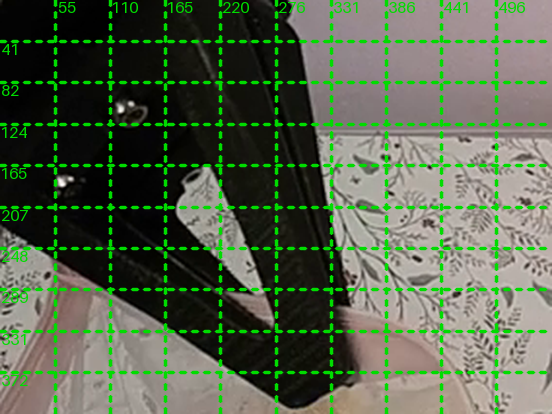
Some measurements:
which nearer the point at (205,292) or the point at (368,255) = point at (205,292)
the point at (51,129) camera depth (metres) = 0.122
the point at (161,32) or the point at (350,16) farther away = point at (350,16)
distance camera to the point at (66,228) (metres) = 0.127
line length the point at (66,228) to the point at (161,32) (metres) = 0.044
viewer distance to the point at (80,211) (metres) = 0.130
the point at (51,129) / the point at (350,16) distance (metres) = 0.589
